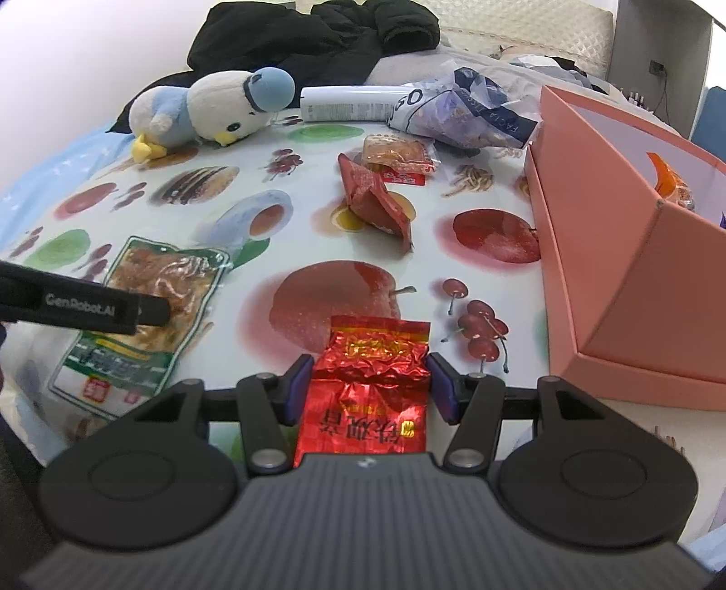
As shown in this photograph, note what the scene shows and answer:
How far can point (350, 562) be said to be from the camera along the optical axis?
3.3 centimetres

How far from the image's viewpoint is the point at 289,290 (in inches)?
8.70

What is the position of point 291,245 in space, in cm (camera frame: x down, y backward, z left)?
(-2.8, -26.0, 6.0)

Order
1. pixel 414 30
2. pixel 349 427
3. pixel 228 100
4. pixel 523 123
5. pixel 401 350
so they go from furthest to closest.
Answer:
pixel 414 30, pixel 228 100, pixel 523 123, pixel 401 350, pixel 349 427

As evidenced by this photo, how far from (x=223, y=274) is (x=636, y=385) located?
0.915 ft

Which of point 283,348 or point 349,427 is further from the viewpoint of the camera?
point 283,348

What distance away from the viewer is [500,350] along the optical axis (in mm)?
188

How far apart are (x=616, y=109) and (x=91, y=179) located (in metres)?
0.768

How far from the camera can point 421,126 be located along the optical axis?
395 millimetres

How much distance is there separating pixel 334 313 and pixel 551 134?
0.842ft

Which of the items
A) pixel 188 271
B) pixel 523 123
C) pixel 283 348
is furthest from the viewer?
pixel 523 123

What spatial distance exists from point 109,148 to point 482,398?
737 mm

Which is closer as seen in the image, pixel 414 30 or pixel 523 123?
pixel 523 123

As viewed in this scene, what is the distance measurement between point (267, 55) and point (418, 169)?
468mm

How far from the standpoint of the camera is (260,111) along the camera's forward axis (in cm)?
40.6

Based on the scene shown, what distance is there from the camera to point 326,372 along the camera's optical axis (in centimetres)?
13.5

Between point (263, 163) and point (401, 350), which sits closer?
point (401, 350)

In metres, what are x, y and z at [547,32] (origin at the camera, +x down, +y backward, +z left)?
(-1.352, -1.257, -0.974)

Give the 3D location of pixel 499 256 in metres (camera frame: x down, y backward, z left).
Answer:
(-0.020, -0.257, -0.106)

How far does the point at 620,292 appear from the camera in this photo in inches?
4.50

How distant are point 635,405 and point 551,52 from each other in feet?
6.418

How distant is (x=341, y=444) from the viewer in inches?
4.56

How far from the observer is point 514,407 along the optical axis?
0.283 feet
